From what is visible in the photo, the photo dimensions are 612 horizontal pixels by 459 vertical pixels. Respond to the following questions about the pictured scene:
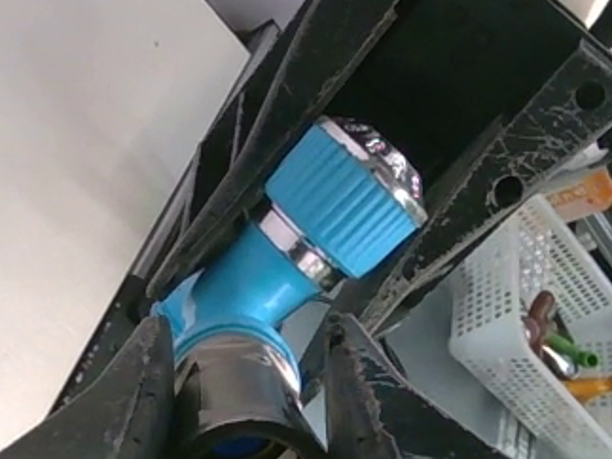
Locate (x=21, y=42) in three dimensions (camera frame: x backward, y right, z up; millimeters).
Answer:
(-608, -217, 142)

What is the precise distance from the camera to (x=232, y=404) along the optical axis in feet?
0.403

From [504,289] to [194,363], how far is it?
0.801m

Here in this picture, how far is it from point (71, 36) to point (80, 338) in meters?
0.250

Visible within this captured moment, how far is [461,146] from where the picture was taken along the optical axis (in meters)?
0.231

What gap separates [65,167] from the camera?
0.603 meters

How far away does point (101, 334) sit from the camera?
1.892 ft

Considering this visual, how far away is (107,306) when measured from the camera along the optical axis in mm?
591

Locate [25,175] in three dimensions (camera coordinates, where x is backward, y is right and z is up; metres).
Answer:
(-0.572, -0.201, 0.038)

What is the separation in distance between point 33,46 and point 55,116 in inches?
2.30

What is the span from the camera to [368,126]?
0.709 feet

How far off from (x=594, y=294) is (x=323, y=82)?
1.040 m

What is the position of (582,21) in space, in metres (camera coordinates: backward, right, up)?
(-0.232, 0.077, 0.058)

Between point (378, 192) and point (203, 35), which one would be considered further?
point (203, 35)

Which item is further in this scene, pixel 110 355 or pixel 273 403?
pixel 110 355

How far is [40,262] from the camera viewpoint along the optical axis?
55.8 centimetres

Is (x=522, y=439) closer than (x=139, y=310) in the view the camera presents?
No

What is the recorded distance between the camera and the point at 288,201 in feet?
0.661

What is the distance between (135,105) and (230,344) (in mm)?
558

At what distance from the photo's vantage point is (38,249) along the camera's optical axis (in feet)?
1.842

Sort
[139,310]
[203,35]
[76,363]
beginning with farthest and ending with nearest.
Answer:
[203,35]
[139,310]
[76,363]

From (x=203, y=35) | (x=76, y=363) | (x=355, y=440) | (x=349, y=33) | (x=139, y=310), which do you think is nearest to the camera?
(x=355, y=440)

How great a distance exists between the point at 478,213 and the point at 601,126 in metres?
0.040
